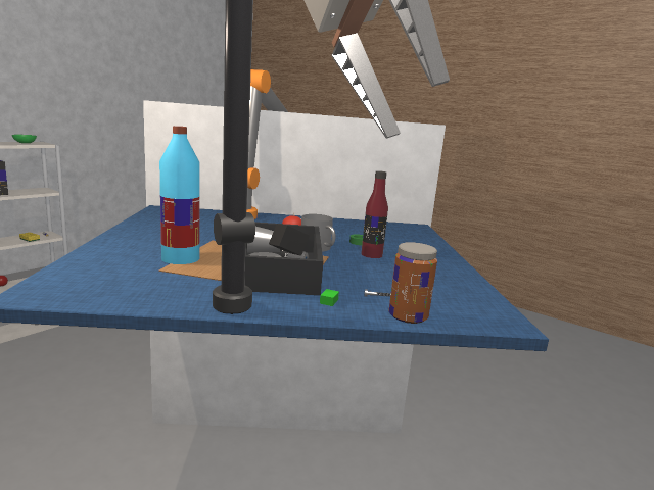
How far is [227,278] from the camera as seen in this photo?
84.0 cm

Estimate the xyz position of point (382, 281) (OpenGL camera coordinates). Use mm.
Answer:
(131, -85, -1081)

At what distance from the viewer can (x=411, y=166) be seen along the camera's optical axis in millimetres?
1651

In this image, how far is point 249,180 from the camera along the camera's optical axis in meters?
1.498

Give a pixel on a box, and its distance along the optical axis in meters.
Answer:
(288,239), 1.013 meters

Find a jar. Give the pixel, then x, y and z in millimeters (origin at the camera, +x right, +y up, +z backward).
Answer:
[413,282], at (158, -68, -842)

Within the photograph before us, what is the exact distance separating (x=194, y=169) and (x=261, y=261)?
0.280 m

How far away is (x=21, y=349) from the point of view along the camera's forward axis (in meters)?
2.360

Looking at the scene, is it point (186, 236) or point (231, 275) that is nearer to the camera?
point (231, 275)

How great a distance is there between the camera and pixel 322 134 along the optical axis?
1607 mm

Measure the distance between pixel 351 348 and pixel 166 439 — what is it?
0.813m

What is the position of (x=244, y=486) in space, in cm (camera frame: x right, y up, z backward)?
(-29.0, -85.3, -162.6)

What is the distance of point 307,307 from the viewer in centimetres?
90.1

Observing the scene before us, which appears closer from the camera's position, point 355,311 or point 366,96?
point 366,96

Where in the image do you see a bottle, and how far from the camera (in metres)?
(180,200), 1.032 metres

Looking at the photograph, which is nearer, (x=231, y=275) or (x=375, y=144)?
(x=231, y=275)

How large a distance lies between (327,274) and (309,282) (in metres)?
0.153

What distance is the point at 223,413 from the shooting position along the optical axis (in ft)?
6.255

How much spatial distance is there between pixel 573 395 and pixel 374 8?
2.497 metres

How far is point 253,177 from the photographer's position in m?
1.521
